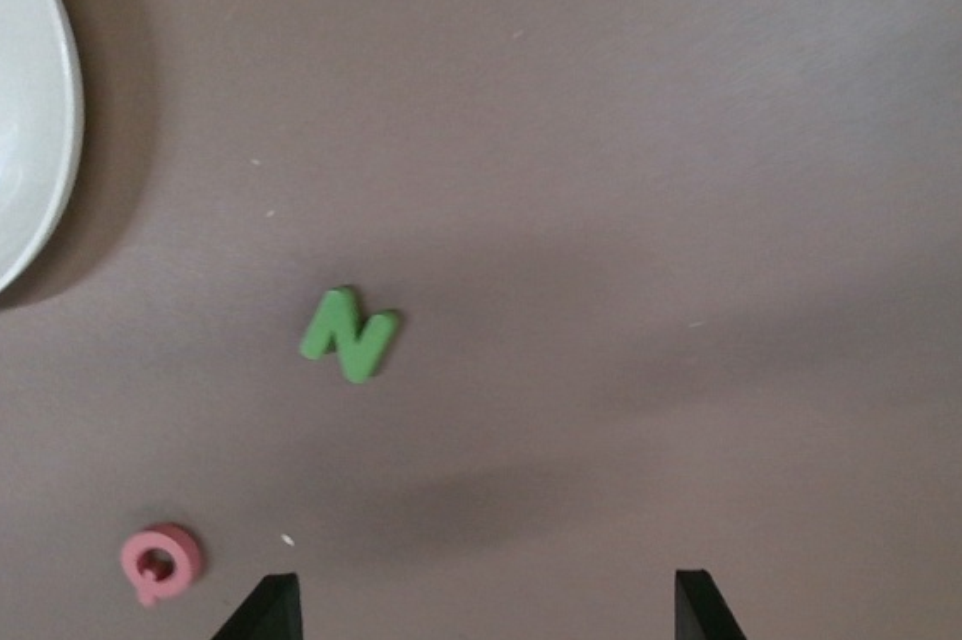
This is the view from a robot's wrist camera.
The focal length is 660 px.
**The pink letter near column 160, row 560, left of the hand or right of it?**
Left

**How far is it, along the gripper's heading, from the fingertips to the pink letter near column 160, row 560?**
About 13.5 centimetres

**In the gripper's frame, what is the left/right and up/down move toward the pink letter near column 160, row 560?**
15.9 centimetres to the left and 5.5 centimetres down

